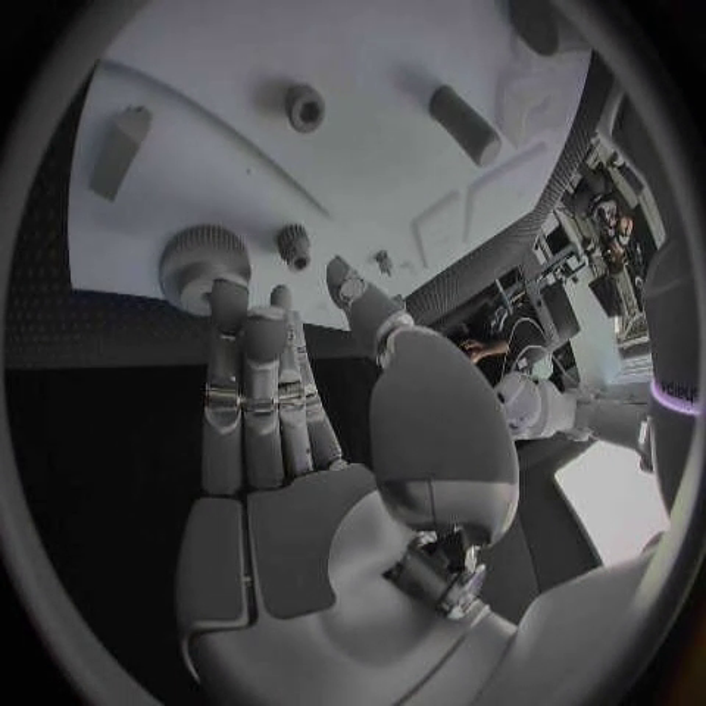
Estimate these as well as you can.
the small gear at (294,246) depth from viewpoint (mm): 112
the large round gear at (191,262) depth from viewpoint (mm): 85
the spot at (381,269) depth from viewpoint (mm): 190
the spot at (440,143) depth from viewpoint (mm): 87
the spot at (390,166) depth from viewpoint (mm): 95
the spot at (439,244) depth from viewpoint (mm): 207
